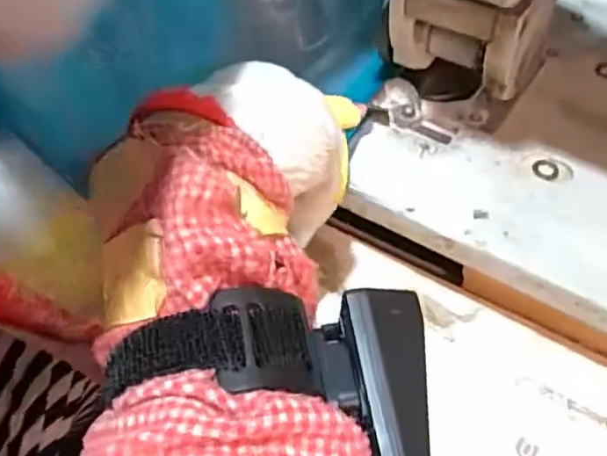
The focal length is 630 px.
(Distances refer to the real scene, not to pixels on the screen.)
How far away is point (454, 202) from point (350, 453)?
19.2 centimetres

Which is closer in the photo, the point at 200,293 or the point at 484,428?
the point at 200,293

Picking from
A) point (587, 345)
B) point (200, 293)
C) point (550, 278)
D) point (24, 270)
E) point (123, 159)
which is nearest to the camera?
point (200, 293)

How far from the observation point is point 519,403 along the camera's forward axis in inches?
12.51

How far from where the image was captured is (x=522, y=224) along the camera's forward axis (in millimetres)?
322

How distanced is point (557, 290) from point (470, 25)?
0.458 ft

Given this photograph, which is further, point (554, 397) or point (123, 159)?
point (554, 397)

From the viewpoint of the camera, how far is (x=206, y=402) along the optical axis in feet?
0.54

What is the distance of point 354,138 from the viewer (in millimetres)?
369

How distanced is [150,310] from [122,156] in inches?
2.43

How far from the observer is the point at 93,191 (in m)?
0.23

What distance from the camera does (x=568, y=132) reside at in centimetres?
36.9

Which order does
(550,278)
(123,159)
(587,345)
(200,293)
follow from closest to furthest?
(200,293), (123,159), (550,278), (587,345)

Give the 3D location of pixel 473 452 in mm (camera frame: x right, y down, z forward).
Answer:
(85, 112, 305)

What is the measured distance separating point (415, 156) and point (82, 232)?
0.20m

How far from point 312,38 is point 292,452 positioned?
320 millimetres

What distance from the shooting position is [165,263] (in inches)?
7.34

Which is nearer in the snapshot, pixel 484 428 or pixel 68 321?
pixel 484 428

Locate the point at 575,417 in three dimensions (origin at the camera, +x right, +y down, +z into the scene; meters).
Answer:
(0.140, 0.097, 0.311)

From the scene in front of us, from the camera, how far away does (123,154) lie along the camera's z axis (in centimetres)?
22.6

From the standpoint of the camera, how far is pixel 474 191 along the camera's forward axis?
13.26 inches

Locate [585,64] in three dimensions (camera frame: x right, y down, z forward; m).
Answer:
(0.180, -0.103, 0.402)

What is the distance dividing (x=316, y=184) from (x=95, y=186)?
3.85 inches
